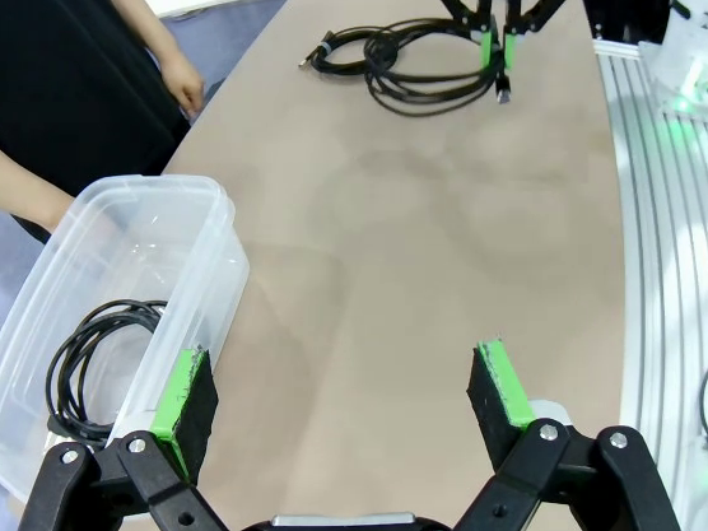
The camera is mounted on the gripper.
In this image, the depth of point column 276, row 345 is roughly 0.44 m.
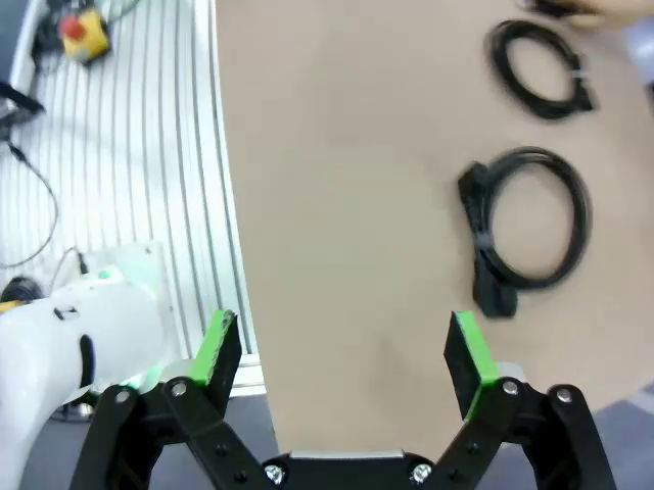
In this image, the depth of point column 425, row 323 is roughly 0.35 m.
